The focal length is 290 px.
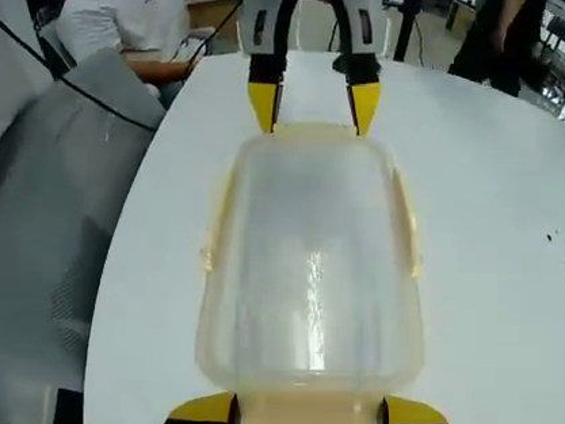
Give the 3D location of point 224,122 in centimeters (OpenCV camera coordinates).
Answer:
(-8.7, -13.5, 40.9)

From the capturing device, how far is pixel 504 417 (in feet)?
0.514

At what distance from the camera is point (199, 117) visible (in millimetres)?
422

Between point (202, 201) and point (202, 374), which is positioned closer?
point (202, 374)

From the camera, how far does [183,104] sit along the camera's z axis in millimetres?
450

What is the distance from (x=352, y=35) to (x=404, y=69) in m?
0.506

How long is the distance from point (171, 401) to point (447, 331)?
261mm

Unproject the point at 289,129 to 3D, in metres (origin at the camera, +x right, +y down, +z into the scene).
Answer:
(0.004, -0.061, 0.204)

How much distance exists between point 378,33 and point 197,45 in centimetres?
96.1

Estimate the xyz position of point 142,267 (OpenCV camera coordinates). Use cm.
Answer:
(-14.5, 5.2, 26.7)

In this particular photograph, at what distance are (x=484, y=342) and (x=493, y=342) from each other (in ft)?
0.045

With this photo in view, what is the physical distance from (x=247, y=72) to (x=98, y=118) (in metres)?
0.300

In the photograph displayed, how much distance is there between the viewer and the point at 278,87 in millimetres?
196

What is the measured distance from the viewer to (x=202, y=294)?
0.249 metres

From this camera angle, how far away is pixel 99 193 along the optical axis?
0.325 meters

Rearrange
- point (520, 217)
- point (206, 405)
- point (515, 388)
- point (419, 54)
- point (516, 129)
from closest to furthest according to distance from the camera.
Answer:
point (206, 405) < point (515, 388) < point (520, 217) < point (516, 129) < point (419, 54)

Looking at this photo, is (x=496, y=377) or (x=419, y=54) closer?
(x=496, y=377)

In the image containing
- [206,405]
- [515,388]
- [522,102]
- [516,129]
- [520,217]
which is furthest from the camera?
[522,102]

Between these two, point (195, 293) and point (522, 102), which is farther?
point (522, 102)

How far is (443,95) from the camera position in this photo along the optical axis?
0.498 meters

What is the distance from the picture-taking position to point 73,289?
0.251m

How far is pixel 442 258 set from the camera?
268mm

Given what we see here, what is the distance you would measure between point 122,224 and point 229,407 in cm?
28.0
